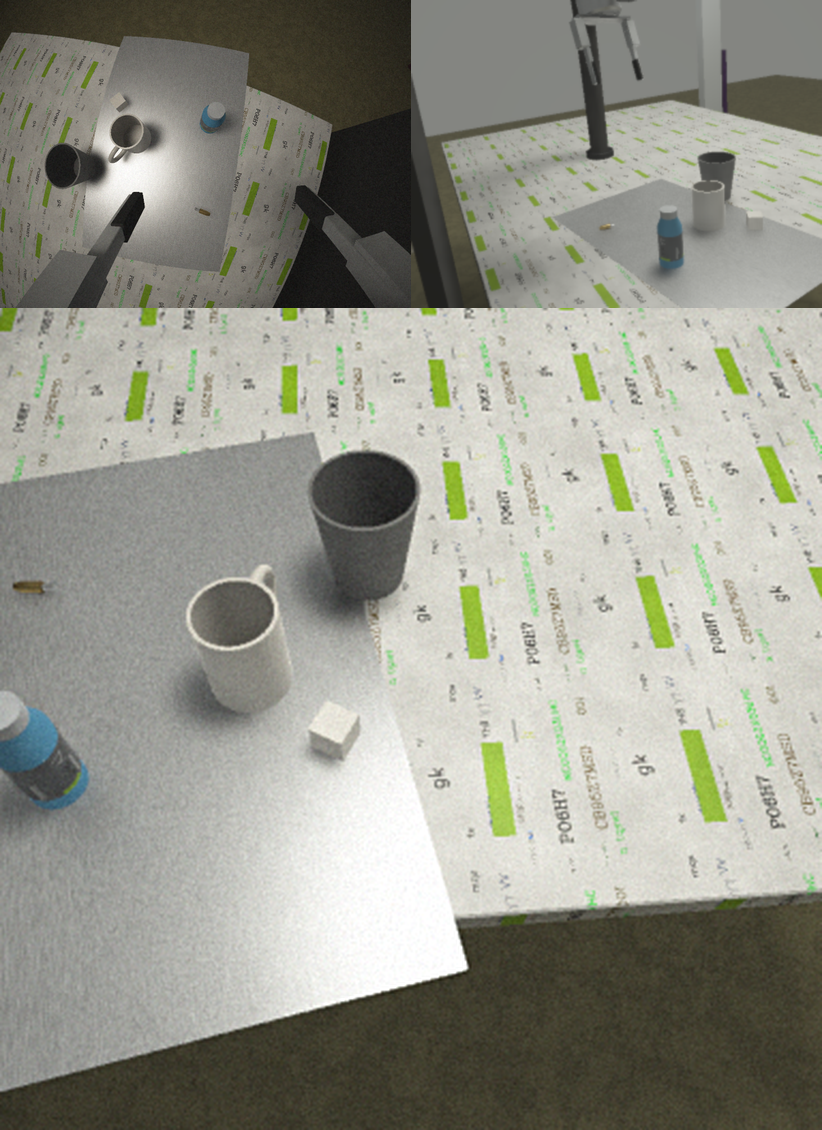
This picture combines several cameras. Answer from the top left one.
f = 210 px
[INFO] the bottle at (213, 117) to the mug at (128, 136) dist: 7.8 in
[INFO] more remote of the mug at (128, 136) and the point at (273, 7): The point at (273, 7)
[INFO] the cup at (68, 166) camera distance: 15.5 in
